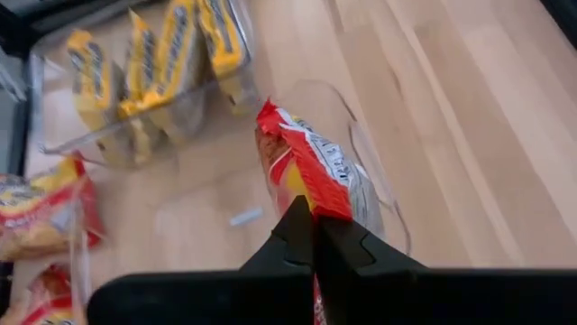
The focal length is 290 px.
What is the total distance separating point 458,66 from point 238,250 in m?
0.329

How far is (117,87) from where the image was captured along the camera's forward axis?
31.3 cm

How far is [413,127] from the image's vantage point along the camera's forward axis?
1.077 feet

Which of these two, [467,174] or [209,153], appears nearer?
[467,174]

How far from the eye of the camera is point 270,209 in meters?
0.330

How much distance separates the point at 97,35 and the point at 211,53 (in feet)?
1.039

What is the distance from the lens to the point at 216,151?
1.202 ft

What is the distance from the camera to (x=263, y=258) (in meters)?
0.064

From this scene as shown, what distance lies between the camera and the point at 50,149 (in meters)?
0.421

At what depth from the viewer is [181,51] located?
291 mm

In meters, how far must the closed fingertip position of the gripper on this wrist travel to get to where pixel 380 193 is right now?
0.223

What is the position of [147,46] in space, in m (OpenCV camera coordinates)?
(-0.150, -0.126, 0.314)

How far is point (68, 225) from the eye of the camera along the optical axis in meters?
0.328

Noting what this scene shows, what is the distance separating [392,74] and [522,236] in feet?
0.706

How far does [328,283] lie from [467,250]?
0.261 meters

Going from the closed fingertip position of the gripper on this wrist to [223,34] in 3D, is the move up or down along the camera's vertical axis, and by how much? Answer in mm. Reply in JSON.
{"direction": "up", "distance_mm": 143}

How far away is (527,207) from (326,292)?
0.298 m

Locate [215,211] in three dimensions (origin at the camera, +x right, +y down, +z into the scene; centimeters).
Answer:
(-8.4, 5.6, 34.2)

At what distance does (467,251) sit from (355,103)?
0.194 m

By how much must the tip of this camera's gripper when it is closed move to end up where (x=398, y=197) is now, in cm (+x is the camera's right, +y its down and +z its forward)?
(10.7, 1.7, 19.9)

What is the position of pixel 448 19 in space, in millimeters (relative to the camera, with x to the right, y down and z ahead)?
(202, -180, 363)

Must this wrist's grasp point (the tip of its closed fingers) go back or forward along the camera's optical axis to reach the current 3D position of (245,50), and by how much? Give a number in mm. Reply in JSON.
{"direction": "forward", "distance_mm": 172}

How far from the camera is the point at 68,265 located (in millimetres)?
355

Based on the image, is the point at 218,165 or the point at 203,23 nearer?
the point at 203,23
